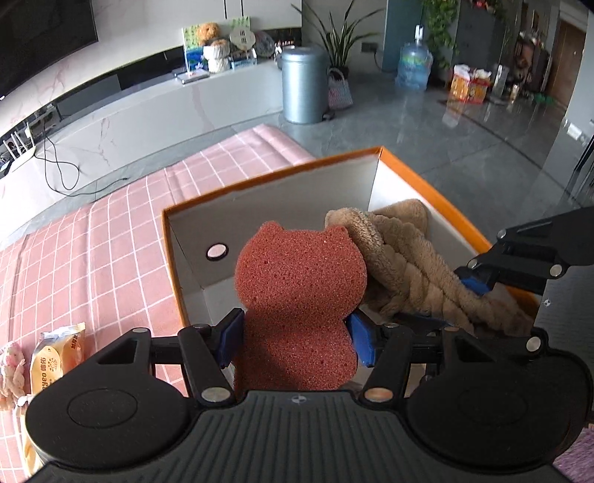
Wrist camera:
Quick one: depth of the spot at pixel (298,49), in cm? Approximately 111.5 centimetres.
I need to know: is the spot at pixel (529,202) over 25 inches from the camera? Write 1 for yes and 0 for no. 1
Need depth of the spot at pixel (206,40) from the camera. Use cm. It's roughly 105.8 centimetres from the lens.
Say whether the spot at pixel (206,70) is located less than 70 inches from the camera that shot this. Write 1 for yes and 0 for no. 1
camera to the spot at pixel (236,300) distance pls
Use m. That's 0.257 metres.
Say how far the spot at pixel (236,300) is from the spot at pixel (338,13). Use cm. approx 194.2 centimetres
